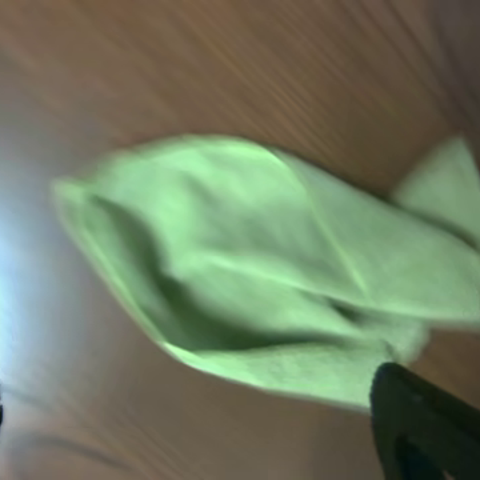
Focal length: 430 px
What direction, left or right, puts the gripper in line with the cloth at 287,278?
Answer:
right
Is the cloth at 287,278 beyond where the jaws end up after a 50 centimeters advance along their pointing direction?
Answer:
nope
